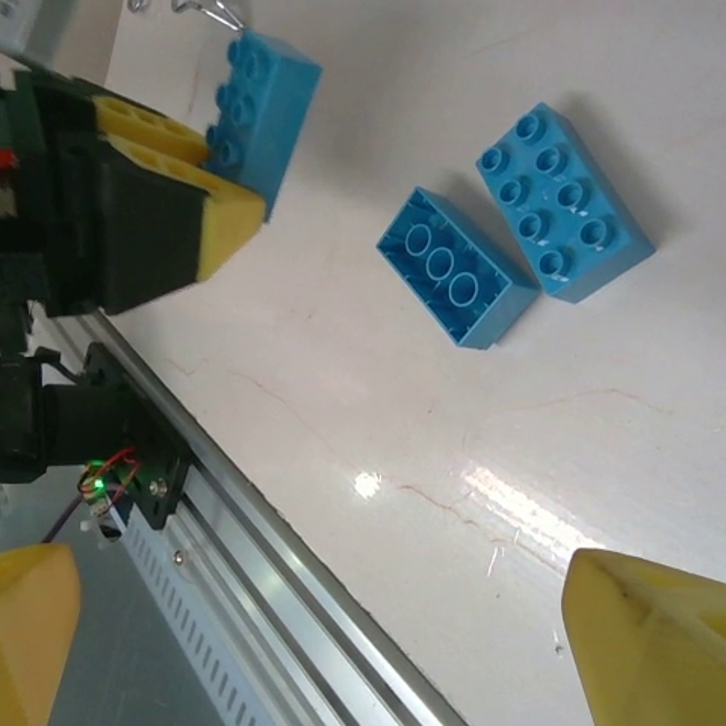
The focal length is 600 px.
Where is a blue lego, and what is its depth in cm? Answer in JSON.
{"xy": [580, 238], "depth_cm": 18.9}
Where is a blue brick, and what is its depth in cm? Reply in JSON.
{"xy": [263, 99], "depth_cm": 21.0}
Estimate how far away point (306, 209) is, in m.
0.33
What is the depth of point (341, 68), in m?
0.32
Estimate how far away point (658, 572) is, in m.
0.08
